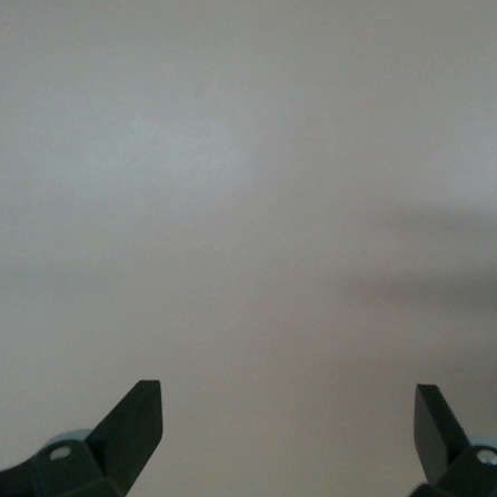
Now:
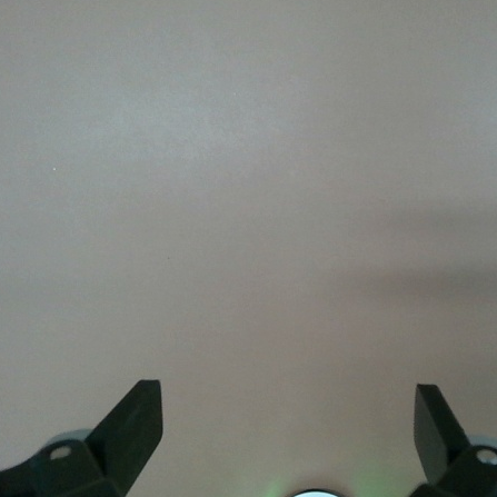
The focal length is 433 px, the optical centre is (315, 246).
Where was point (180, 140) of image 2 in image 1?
[103, 213]
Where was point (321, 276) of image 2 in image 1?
[254, 366]
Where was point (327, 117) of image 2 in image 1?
[265, 196]
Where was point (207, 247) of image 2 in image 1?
[128, 330]
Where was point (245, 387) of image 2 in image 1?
[166, 484]
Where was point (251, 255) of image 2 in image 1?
[177, 340]
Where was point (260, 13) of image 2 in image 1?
[195, 83]
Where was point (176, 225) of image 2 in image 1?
[94, 304]
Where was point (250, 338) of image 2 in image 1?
[174, 431]
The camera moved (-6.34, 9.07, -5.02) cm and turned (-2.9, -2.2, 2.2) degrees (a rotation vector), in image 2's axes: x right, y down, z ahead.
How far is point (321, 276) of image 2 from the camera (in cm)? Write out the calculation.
Match in image 1: (254, 366)
Lens distortion: small
Without the rotation = (254, 366) rotated by (2.9, 2.2, -2.2) degrees = (276, 344)
Disparity in y = 344 - 276 = 68 px
Pixels from centre = 344 - 246 = 98 px
Depth = (focal length * move down - pixels from centre * move ahead) / disparity = (433 * 9.07 - 98 * (-5.02)) / 68 = (3927.31 - (-491.96)) / 68 = 4419.27 / 68 = 65.0 cm
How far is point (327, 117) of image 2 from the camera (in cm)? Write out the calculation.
Match in image 1: (265, 196)
Lens distortion: small
Without the rotation = (265, 196) rotated by (2.9, 2.2, -2.2) degrees = (279, 176)
Disparity in y = 176 - 117 = 59 px
Pixels from centre = 176 - 246 = -70 px
Depth = (focal length * move down - pixels from centre * move ahead) / disparity = (433 * 9.07 - (-70) * (-5.02)) / 59 = (3927.31 - 351.4) / 59 = 3575.91 / 59 = 60.6 cm
